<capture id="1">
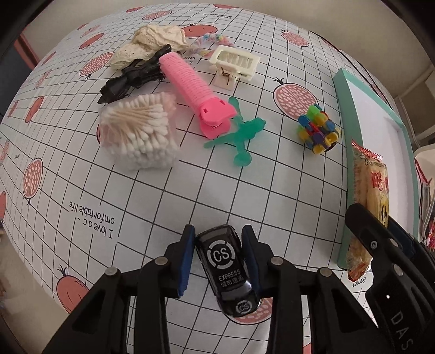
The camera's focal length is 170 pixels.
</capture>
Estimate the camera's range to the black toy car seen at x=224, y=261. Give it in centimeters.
10 centimeters
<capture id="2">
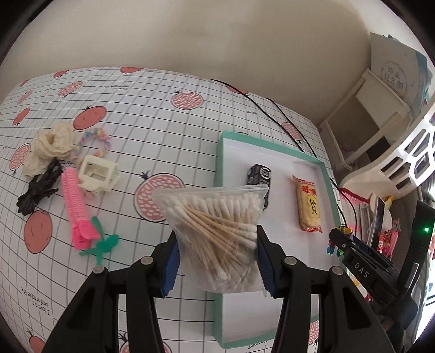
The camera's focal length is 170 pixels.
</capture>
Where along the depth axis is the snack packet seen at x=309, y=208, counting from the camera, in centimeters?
23 centimeters
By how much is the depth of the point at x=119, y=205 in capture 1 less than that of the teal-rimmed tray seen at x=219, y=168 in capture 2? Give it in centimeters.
10 centimeters
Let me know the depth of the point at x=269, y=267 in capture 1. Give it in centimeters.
7 centimeters
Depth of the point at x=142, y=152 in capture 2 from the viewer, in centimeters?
23 centimeters
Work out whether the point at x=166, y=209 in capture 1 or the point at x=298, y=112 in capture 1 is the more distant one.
The point at x=298, y=112 in capture 1
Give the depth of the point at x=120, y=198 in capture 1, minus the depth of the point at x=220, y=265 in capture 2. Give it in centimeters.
3 centimeters
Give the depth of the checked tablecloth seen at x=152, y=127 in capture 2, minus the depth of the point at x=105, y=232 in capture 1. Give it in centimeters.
13 centimeters
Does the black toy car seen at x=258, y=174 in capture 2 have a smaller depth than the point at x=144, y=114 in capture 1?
No
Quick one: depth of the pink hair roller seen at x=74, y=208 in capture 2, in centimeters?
14 centimeters
